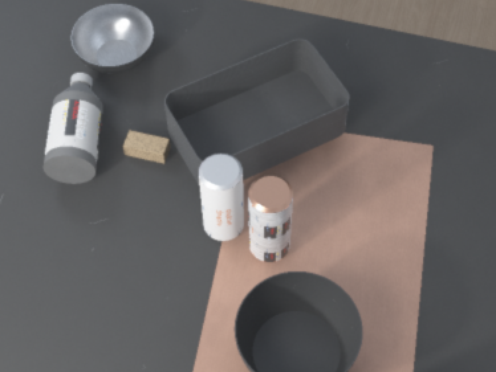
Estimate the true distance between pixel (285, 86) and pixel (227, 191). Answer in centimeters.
29.4
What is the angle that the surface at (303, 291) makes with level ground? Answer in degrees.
73
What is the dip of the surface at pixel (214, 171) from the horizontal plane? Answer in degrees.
0
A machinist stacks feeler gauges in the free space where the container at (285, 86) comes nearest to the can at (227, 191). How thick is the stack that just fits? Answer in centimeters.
2.6
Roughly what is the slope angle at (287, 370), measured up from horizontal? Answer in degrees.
0
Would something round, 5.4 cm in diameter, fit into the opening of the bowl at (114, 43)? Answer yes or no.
yes
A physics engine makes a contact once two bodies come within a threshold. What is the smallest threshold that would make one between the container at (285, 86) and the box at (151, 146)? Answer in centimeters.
0.7
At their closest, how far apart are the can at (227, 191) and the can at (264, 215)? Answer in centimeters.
1.5
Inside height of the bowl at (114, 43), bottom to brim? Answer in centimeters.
4.6
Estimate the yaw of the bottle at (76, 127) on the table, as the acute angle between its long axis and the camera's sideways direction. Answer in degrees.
89
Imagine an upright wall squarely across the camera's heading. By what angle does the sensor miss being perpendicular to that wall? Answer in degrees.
32
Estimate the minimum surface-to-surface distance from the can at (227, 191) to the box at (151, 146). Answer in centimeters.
10.2
